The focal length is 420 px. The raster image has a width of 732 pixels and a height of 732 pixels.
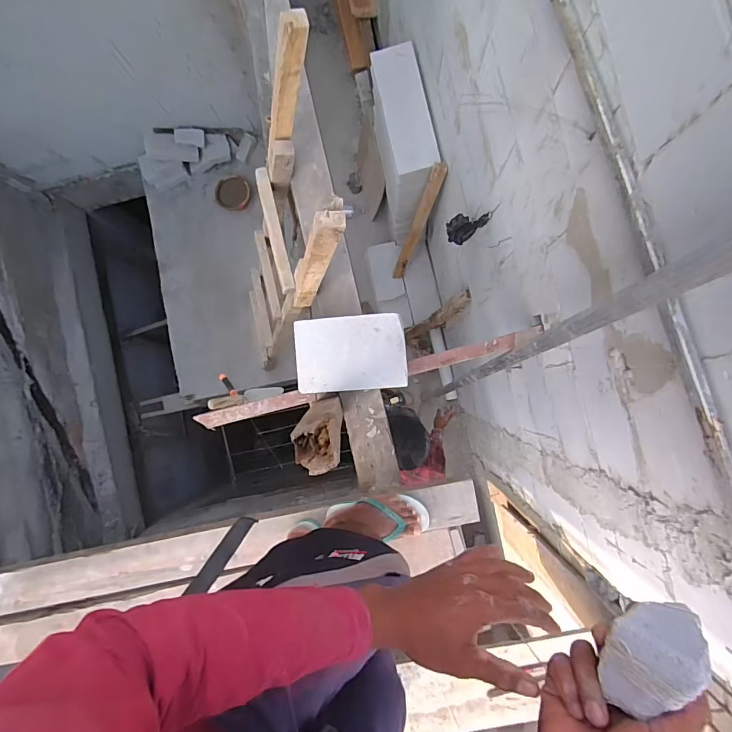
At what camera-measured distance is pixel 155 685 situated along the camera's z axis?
272 mm

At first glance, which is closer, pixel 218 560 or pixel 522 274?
pixel 218 560

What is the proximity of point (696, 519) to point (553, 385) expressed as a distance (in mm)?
535

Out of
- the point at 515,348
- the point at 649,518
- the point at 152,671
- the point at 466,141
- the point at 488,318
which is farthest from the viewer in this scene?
the point at 488,318

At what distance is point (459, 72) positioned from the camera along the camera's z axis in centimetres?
140.7

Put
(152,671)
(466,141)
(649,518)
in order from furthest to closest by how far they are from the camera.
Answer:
(466,141)
(649,518)
(152,671)

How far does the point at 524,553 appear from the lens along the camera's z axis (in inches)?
69.56

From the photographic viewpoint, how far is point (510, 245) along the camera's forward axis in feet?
4.258

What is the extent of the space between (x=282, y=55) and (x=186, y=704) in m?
1.011

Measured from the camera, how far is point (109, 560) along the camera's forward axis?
1.138 metres

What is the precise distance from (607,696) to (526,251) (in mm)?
1040

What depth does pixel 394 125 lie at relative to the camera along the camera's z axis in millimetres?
1887

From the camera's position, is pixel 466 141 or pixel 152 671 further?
pixel 466 141

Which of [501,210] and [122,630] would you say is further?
[501,210]

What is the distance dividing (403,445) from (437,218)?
141.6 cm

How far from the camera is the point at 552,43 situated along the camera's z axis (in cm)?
82.6

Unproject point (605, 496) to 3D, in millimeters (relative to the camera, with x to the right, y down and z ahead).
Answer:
(584, 318, 1013)

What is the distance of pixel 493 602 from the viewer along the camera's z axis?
0.394 metres

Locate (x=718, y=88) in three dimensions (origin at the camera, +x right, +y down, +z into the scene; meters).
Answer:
(0.425, -0.334, 0.502)

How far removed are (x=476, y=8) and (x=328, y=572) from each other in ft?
4.728

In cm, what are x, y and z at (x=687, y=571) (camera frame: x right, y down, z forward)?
(58.5, 37.5, 75.9)

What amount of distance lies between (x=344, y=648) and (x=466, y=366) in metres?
2.512

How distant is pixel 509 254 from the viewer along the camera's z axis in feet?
4.328
